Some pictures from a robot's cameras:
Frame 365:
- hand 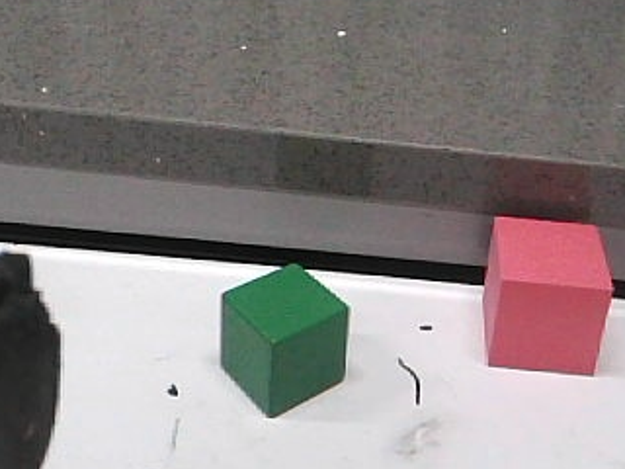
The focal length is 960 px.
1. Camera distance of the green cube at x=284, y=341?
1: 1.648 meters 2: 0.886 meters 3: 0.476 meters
3: 0.476 meters
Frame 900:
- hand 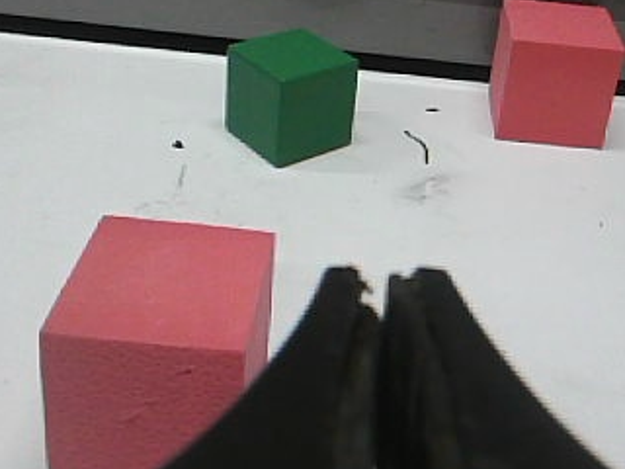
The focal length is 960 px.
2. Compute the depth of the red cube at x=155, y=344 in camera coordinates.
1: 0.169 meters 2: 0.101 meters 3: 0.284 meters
3: 0.284 meters
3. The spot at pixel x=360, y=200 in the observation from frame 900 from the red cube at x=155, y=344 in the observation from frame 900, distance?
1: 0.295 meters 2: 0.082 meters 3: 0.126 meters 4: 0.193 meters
4: 0.193 meters
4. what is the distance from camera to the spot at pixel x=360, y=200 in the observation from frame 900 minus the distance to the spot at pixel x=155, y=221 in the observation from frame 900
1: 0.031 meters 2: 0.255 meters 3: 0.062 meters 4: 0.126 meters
4: 0.126 meters
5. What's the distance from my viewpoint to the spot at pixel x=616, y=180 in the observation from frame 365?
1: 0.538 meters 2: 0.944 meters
1: 0.538 meters
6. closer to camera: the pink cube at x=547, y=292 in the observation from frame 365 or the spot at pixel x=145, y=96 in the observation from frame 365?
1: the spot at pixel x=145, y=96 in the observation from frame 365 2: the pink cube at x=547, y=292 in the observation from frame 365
2: the pink cube at x=547, y=292 in the observation from frame 365
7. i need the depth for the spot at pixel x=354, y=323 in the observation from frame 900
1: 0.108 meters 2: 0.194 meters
1: 0.108 meters
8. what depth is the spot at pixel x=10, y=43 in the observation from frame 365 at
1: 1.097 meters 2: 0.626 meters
2: 0.626 meters
